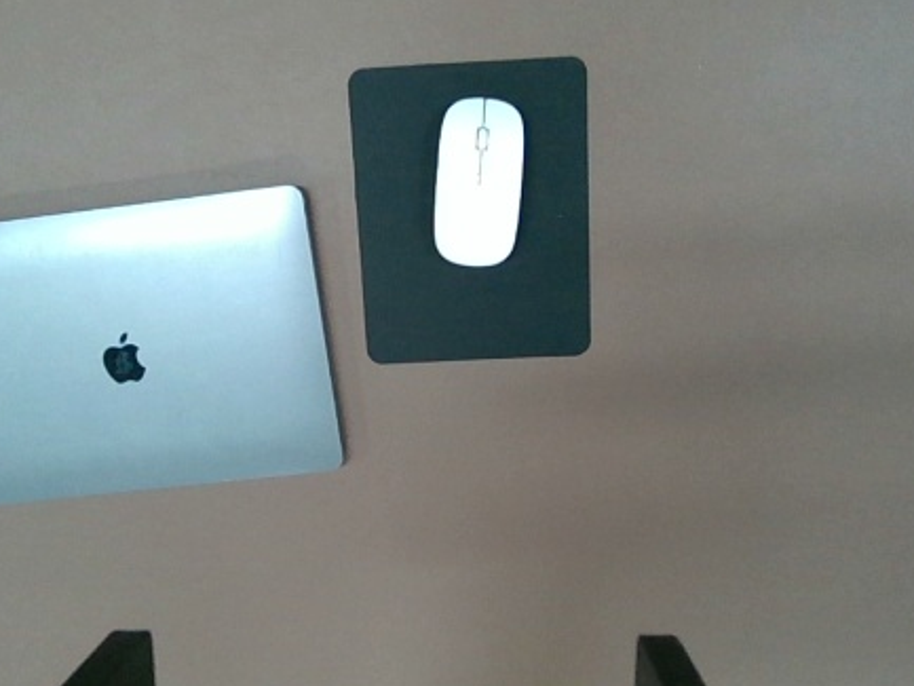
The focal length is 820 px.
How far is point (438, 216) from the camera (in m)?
0.571
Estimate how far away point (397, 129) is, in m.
0.571
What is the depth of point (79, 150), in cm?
57.8
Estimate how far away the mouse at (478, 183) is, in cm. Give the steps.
Real size ≈ 11.5 cm
Edges: (474, 267), (483, 98)
Size in the image = sqrt((483 - 474)^2 + (267 - 98)^2) = 169 px
Depth = focal length * real size / size in the image = 820 * 11.5 / 169 = 55.8 cm
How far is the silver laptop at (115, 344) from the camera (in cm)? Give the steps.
Real size ≈ 21.1 cm
Edges: (98, 209), (134, 487)
Size in the image = sqrt((134 - 98)^2 + (487 - 209)^2) = 280 px
Depth = focal length * real size / size in the image = 820 * 21.1 / 280 = 61.8 cm
